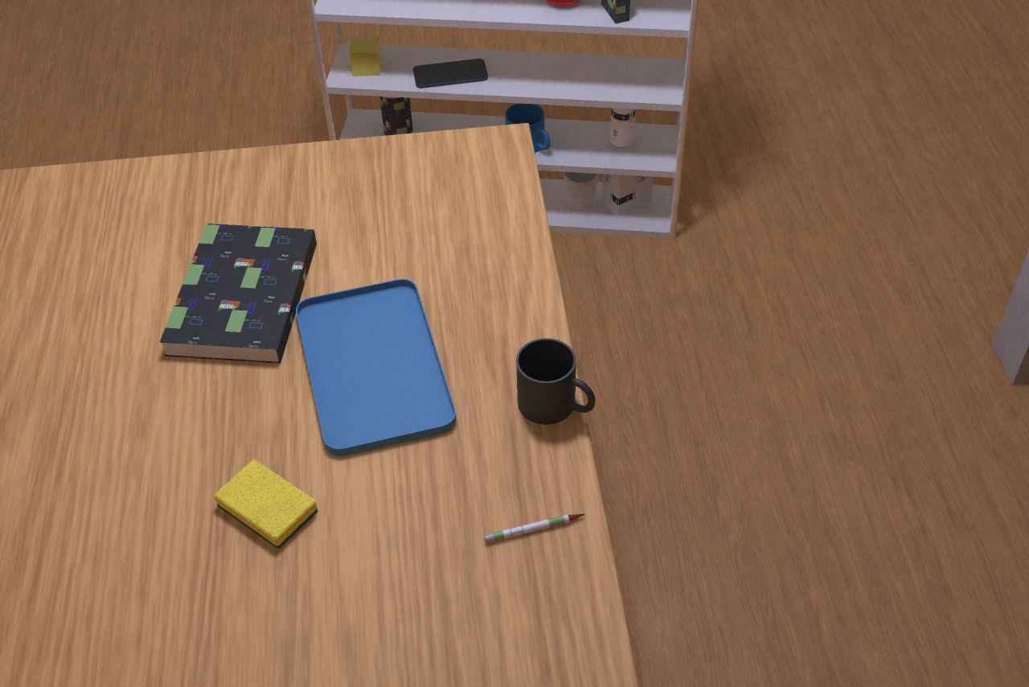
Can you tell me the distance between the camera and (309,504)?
156.1 centimetres

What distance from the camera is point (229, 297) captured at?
1.804m

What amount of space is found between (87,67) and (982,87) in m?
2.378

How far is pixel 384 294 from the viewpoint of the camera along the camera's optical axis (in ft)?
6.032

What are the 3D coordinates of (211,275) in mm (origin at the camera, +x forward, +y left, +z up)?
(1835, 450, 101)

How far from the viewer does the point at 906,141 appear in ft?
10.051

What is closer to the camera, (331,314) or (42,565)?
(42,565)

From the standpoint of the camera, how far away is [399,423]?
1.673m

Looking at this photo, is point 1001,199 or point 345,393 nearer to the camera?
point 345,393

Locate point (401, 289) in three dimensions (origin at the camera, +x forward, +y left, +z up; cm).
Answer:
(184.6, 16.9, 8.1)

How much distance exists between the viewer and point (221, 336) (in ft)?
5.746

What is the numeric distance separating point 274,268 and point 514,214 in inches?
15.19

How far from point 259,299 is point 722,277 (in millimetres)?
1273

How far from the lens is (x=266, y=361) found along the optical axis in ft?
5.765

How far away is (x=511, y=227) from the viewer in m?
1.936

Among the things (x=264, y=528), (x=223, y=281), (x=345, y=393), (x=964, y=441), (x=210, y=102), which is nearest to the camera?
(x=264, y=528)

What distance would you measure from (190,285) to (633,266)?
122.3 centimetres
